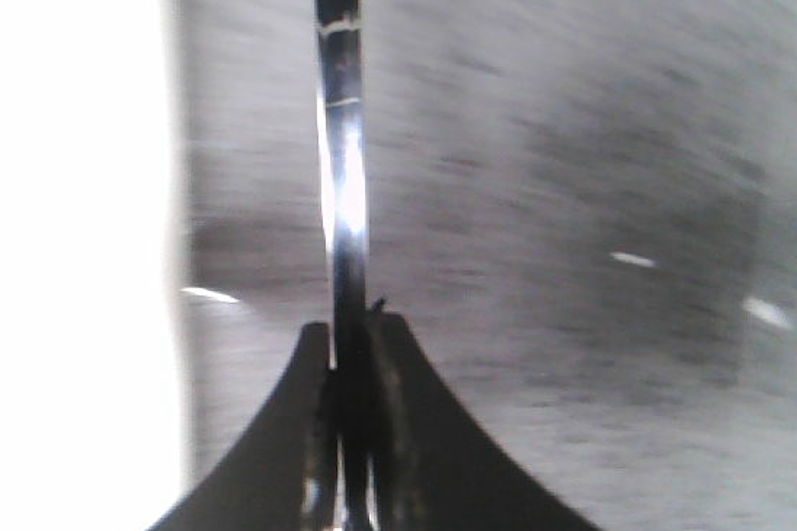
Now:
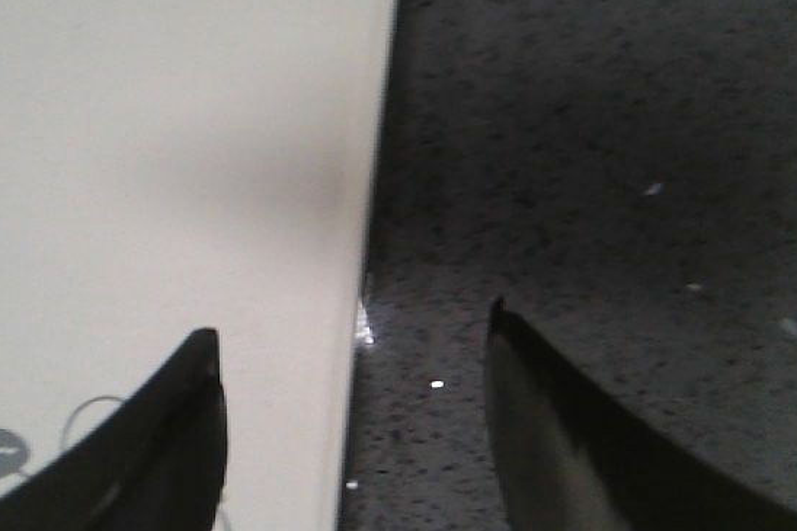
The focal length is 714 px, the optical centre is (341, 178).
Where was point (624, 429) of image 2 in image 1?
on the gripper
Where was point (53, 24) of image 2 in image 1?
out of view
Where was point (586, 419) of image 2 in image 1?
on the gripper
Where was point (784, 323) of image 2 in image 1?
[763, 307]
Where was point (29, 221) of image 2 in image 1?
out of view
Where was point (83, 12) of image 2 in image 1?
out of view
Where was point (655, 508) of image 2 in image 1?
on the gripper
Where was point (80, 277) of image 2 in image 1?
out of view
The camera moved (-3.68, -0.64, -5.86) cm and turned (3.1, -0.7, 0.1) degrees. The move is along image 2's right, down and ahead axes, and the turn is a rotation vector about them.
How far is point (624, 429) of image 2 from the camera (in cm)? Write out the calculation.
In image 1: it moves with the camera, so can't triangulate
Depth ≈ 8.0 cm
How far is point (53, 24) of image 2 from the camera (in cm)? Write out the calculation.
In image 1: out of view, so can't triangulate
Depth ≈ 21.2 cm
